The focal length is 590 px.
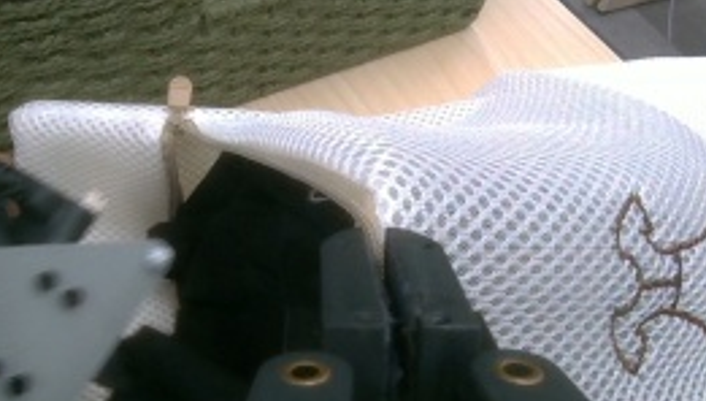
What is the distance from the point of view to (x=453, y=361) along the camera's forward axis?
7.6cm

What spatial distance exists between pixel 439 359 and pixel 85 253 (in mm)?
87

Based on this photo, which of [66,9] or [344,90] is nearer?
[66,9]

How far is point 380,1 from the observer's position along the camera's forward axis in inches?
14.58

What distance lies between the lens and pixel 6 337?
0.387 feet

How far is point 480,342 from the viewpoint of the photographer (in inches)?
3.01

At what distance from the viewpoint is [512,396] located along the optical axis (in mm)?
66

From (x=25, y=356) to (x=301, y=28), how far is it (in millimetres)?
265

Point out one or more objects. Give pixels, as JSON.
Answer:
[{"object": "black fabric", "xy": [250, 237]}]

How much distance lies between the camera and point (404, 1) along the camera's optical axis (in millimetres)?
383

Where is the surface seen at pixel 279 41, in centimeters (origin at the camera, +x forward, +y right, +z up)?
(34.4, -4.3, 9.1)

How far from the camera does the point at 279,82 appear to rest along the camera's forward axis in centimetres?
36.4

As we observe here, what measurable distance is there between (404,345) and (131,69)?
259mm

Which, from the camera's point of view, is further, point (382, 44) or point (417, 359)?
point (382, 44)

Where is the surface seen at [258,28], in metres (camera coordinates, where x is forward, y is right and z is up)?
(0.328, -0.053, 0.095)

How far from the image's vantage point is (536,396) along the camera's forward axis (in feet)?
0.21

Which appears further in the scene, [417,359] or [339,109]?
[339,109]
